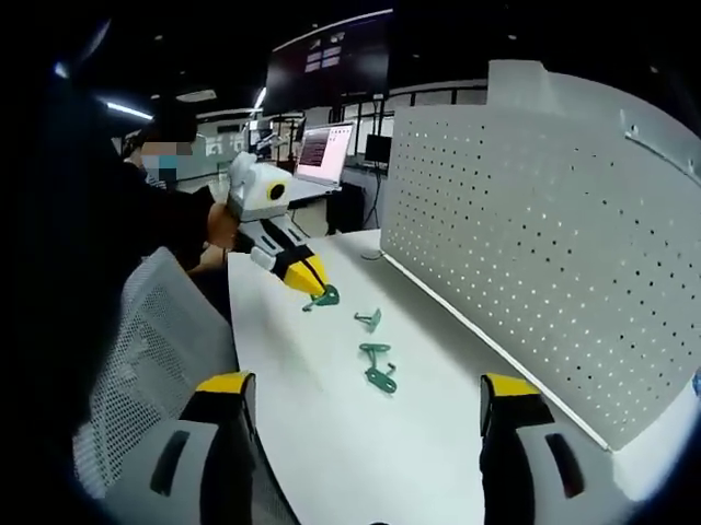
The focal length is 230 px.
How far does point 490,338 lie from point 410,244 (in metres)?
0.260

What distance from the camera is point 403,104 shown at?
3.922 m

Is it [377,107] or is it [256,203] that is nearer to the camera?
[256,203]

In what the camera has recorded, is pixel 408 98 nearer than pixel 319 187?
No

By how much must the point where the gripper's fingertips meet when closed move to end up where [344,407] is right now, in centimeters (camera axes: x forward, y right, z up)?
(11.5, -3.5, -11.2)

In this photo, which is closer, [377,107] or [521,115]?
[521,115]

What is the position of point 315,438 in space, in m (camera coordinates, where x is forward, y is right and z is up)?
(0.202, -0.053, -0.188)

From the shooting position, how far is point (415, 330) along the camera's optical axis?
373 millimetres

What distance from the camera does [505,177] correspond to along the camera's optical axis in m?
0.271

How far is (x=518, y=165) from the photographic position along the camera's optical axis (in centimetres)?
24.6

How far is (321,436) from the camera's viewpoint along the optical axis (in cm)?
20.4

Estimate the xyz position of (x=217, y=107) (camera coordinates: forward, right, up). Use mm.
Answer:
(3868, -3668, 4034)

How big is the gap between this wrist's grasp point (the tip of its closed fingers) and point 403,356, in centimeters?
21.4

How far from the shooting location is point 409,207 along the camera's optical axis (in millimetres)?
478

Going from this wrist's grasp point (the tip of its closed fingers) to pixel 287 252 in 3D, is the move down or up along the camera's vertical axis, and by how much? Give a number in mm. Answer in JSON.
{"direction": "up", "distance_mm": 75}

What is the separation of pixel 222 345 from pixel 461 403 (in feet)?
1.141

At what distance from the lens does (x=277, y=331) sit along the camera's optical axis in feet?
1.116

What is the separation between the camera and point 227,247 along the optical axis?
0.288 m

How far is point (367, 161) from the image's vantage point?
110.97 inches

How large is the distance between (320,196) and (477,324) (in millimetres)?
593

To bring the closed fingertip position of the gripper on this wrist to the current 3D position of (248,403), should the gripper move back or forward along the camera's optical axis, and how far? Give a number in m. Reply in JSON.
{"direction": "back", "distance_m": 0.048}

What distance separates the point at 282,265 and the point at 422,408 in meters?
0.243

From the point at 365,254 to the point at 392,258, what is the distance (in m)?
0.072

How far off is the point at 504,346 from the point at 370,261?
361 mm

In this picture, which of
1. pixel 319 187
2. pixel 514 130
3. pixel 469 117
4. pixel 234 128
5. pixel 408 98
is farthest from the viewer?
pixel 234 128

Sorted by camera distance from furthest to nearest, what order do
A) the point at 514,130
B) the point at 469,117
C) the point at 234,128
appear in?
the point at 234,128 → the point at 469,117 → the point at 514,130

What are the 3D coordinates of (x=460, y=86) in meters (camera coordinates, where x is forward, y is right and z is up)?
(2.728, 1.611, 3.035)
